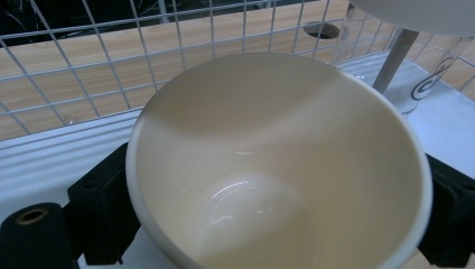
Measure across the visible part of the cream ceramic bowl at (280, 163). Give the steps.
Actual span ≈ 8.4 cm
Opposite edges: (127, 161), (427, 161)
Span in pixels = 427 − 127 = 300 px
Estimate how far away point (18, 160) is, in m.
0.17
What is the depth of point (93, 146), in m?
0.18
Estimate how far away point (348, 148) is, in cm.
9.3
